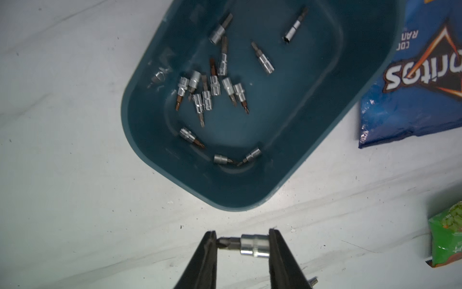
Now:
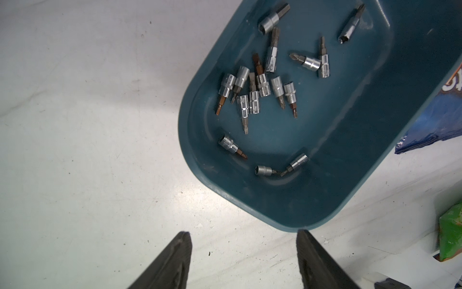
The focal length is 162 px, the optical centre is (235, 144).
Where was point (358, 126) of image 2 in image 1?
[304, 122]
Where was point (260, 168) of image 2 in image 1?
[216, 157]
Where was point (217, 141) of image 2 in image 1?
[178, 132]
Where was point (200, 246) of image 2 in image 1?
[172, 219]
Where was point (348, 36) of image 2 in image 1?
[288, 38]
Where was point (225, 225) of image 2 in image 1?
[193, 204]
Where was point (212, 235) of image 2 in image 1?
[182, 211]
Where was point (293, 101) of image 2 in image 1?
[242, 99]
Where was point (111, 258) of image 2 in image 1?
[104, 220]
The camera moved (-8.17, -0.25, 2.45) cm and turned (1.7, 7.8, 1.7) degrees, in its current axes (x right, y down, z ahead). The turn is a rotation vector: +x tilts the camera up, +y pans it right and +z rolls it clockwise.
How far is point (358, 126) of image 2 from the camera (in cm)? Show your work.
In image 1: (304, 122)
Lens distortion: small
Without the rotation = (304, 122) rotated by (-1.7, -7.8, -1.7) degrees = (278, 126)
Disparity in x = 278 - 358 = -80 px
Pixels from centre = 278 - 235 = 43 px
Depth = (focal length * move right - pixels from centre * move ahead) / disparity = (162 * (-8.17) - 43 * 2.45) / (-80) = (-1323.54 - 105.35) / (-80) = -1428.89 / (-80) = 17.9 cm
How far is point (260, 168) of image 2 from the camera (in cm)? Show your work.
In image 1: (216, 157)
Lens distortion: small
Without the rotation = (216, 157) rotated by (-1.7, -7.8, -1.7) degrees = (194, 163)
Disparity in x = 194 - 260 = -66 px
Pixels from centre = 194 - 235 = -41 px
Depth = (focal length * move right - pixels from centre * move ahead) / disparity = (162 * (-8.17) - (-41) * 2.45) / (-66) = (-1323.54 - (-100.45)) / (-66) = -1223.09 / (-66) = 18.5 cm
